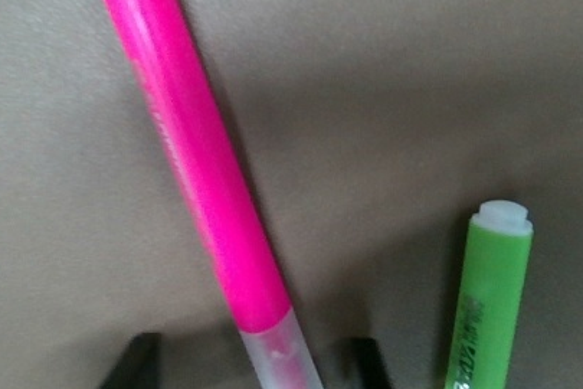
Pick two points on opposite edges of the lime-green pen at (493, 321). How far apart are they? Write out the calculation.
True size ≈ 1.5 cm
Edges: (455, 315), (516, 325)
Apparent size = √((516 − 455)² + (325 − 315)²) = 62 px
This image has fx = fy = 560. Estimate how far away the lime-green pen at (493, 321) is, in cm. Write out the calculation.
Depth = focal length × true size ÷ apparent size = 560 × 1.5 ÷ 62 = 13.5 cm
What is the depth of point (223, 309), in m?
0.153
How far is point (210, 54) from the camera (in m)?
0.139
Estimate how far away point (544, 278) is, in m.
0.154
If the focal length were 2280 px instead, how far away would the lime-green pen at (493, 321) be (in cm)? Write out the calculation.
Depth = focal length × true size ÷ apparent size = 2280 × 1.5 ÷ 62 = 55.2 cm
